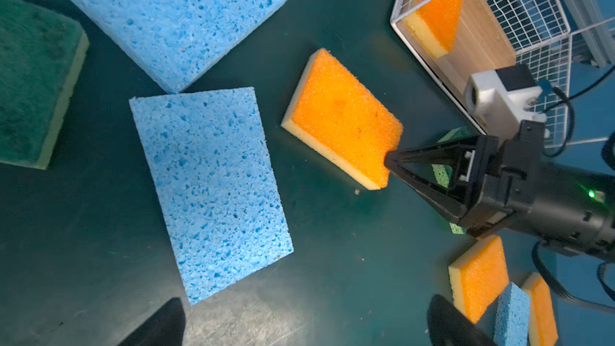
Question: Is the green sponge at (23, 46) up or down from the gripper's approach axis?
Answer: Up.

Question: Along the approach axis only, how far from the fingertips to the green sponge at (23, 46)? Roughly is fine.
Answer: About 6 centimeters.

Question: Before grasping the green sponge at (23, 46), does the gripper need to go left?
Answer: Yep.

